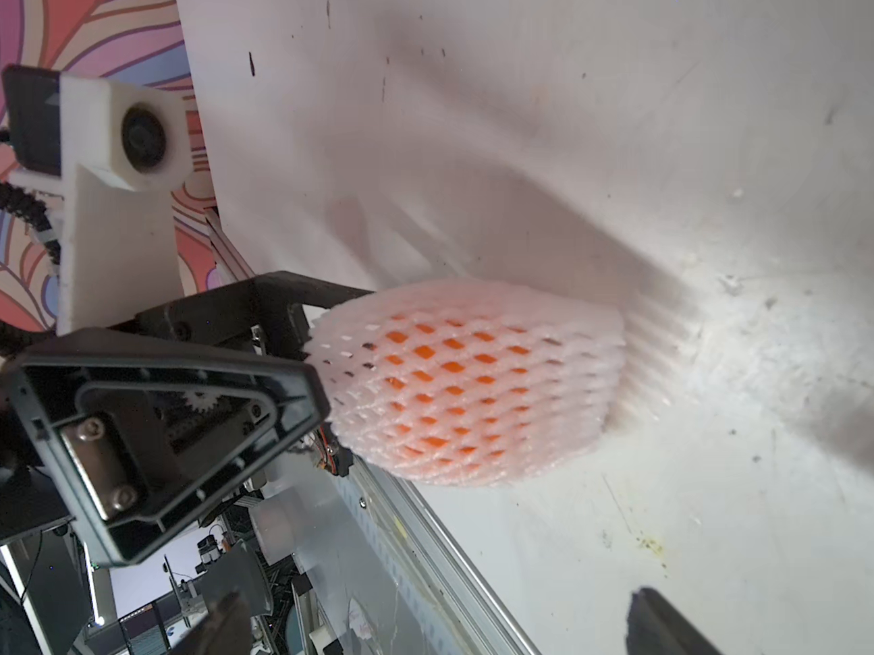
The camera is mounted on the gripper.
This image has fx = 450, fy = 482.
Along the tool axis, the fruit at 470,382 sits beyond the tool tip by 2.1 inches.
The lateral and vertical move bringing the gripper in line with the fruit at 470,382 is 0.2 inches right and 0.9 inches up.
